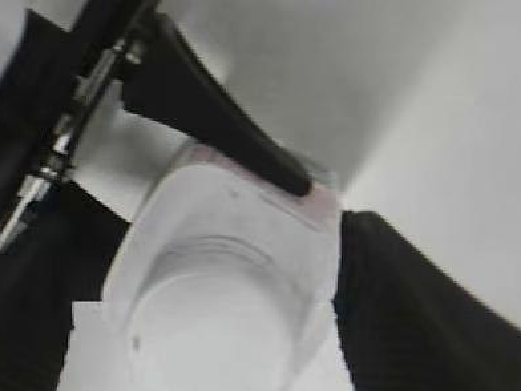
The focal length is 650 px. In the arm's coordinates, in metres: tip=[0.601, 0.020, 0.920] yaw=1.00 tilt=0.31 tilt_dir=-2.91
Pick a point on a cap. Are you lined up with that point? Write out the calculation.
Cap: pixel (217, 341)
Where the gripper would land: (245, 181)
Error right in the image ≈ -0.001 m
Error up in the image ≈ -0.026 m
Image right, in the arm's axes = (cos(yaw), sin(yaw)) = (cos(1.00), sin(1.00)) = (0.540, 0.841)
Image up, in the arm's axes = (-sin(yaw), cos(yaw)) = (-0.841, 0.540)
Move = error right * image right + error up * image up = -0.001 * (0.540, 0.841) + (-0.026) * (-0.841, 0.540) = (0.021, -0.015) m
New position = tip + move = (0.601, 0.020) + (0.021, -0.015) = (0.622, 0.005) m
Length of the move = sqrt(0.021^2 + (-0.015)^2) = 0.026 m
Lined up (within 0.02 m)? 0.026 >= 0.02, so no
